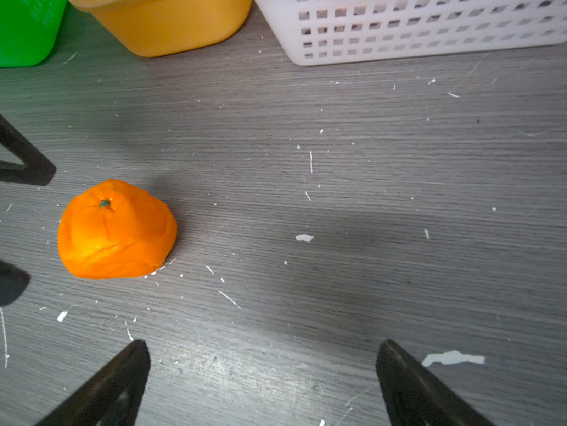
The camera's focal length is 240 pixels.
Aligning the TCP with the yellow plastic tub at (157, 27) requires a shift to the left.
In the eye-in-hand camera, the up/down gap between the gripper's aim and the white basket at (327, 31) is 4.6 inches up.
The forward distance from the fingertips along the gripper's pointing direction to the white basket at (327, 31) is 4.8 inches.
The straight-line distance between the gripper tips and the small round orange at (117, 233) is 4.4 inches.
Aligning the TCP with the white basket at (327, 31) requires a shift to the right.
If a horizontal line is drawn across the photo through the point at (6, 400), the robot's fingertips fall above it.
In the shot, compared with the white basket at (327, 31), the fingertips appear lower.
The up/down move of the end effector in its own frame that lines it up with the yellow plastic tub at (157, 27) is 5.1 inches up.
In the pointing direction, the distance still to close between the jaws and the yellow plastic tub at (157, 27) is 7.2 inches.
